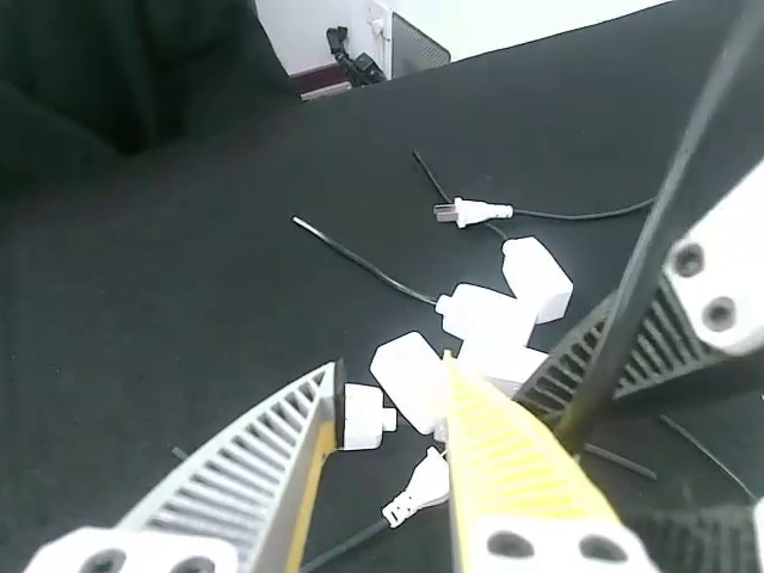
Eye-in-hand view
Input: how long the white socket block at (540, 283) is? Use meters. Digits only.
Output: 0.057
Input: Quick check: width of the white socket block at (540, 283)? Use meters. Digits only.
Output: 0.030
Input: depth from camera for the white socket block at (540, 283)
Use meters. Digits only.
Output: 0.307
